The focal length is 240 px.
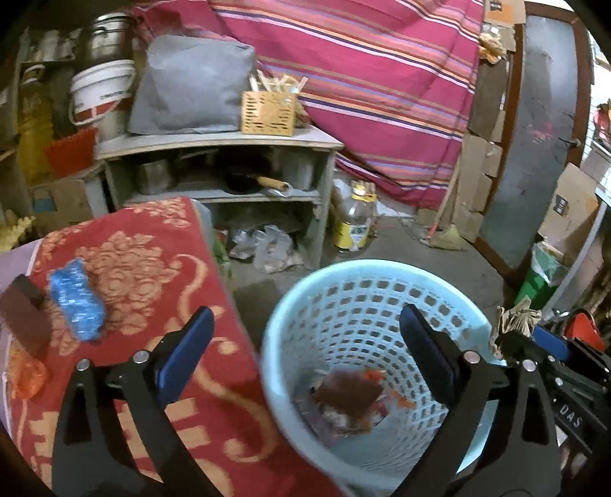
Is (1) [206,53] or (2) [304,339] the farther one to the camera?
(1) [206,53]

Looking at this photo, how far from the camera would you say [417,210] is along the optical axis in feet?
4.789

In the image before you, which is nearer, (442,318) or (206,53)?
(442,318)

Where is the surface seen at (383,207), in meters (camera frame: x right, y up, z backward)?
(0.487, 0.224, -1.399)

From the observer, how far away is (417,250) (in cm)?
123.5

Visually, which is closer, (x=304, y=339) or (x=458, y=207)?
(x=304, y=339)

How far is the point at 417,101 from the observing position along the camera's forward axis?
0.930 meters

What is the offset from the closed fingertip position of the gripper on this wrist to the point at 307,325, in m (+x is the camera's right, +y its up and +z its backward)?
(0.002, -0.058, -0.128)

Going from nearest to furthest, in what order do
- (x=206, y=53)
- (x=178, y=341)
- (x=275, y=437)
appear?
(x=178, y=341) → (x=275, y=437) → (x=206, y=53)

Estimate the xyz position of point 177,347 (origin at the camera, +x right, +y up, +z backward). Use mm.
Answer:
(-48, -39, -73)

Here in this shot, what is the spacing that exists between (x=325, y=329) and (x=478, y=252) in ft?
5.019

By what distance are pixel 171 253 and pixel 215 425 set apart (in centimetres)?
21.4

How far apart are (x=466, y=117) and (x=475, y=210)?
621 millimetres

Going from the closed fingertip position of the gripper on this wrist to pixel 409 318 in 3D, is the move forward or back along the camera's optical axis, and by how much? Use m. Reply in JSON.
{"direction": "back", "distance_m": 0.031}

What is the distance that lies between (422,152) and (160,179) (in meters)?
1.253

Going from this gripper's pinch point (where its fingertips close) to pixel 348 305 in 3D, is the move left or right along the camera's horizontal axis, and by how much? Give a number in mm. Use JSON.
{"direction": "right", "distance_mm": 55}

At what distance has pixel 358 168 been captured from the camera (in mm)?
1138

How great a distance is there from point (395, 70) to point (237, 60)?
73.7 cm

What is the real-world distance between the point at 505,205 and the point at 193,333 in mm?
1676

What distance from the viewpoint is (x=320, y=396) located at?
0.903 ft

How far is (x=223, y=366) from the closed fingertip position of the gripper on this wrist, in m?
0.099

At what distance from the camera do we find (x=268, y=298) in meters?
0.849

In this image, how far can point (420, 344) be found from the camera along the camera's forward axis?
3.34 inches

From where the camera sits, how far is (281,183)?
589mm

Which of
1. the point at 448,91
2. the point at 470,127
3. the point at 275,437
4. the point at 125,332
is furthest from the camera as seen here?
the point at 470,127

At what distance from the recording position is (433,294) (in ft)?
0.865

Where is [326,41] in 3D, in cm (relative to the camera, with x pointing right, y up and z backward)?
(8.8, 83.8, -70.9)
